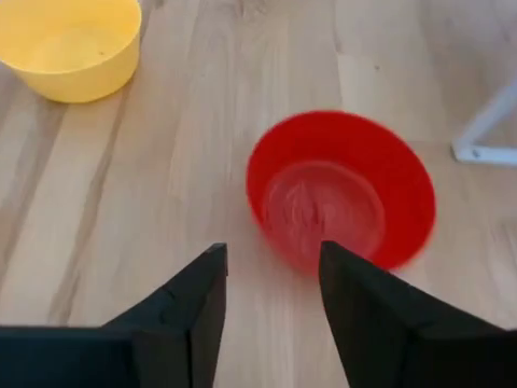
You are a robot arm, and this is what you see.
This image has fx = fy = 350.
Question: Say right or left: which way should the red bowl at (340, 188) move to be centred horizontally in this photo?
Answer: left

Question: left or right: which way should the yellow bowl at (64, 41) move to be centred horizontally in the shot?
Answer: right

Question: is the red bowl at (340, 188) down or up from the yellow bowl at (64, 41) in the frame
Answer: down

